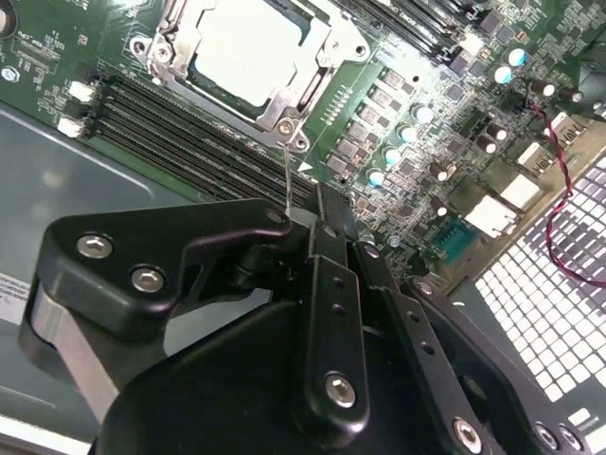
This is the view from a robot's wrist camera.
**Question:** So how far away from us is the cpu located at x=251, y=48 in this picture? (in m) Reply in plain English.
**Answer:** The z-distance from the camera to the cpu located at x=251, y=48 is 0.181 meters.

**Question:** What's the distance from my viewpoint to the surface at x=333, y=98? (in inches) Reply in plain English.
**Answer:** The camera is separated from the surface at x=333, y=98 by 7.9 inches.

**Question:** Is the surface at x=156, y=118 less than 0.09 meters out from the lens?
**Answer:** no

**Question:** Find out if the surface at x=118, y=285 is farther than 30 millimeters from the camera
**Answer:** yes

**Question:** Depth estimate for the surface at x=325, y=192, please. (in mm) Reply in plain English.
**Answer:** The estimated depth of the surface at x=325, y=192 from the camera is 155 millimeters.

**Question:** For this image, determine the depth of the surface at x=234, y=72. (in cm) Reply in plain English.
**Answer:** From where the picture was taken, the surface at x=234, y=72 is about 18.6 centimeters away.

